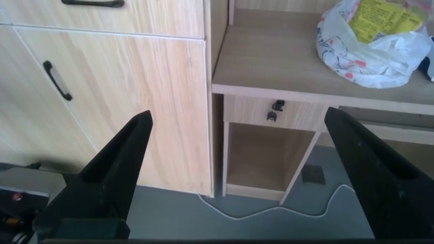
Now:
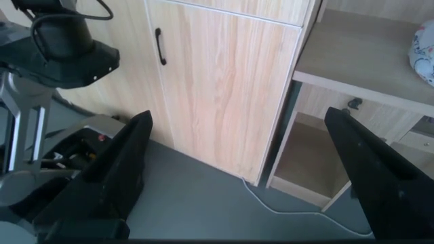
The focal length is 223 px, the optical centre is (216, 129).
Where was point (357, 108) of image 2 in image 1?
[281, 109]
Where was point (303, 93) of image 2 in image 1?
[228, 104]
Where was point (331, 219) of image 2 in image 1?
[290, 209]
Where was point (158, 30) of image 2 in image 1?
[47, 63]
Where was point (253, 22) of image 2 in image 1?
[152, 40]
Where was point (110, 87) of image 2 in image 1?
[16, 133]
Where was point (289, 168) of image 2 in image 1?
[240, 171]
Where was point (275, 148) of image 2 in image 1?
[222, 156]
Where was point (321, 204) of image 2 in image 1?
[277, 198]
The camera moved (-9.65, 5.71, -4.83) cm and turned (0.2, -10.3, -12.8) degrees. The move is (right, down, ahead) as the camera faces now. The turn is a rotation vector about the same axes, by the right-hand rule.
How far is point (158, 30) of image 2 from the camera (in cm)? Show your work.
In image 1: (47, 63)
Lens distortion: small
With the camera's turn undone = (47, 63) rotated by (-0.2, 10.3, 12.8) degrees = (119, 43)
Disparity in x = 119 − 158 = -39 px
Pixels from centre = 119 − 216 = -97 px
Depth = (focal length × move right − pixels from centre × move ahead) ÷ disparity = (223 × (-9.65) − (-97) × (-4.83)) ÷ (-39) = (-2151.95 − 468.51) ÷ (-39) = -2620.46 ÷ (-39) = 67.2 cm
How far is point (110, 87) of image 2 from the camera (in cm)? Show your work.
In image 1: (16, 133)
Lens distortion: small
With the camera's turn undone = (16, 133) rotated by (-0.2, 10.3, 12.8) degrees = (82, 98)
Disparity in x = 82 − 110 = -28 px
Pixels from centre = 82 − 216 = -134 px
Depth = (focal length × move right − pixels from centre × move ahead) ÷ disparity = (223 × (-9.65) − (-134) × (-4.83)) ÷ (-28) = (-2151.95 − 647.22) ÷ (-28) = -2799.17 ÷ (-28) = 100.0 cm
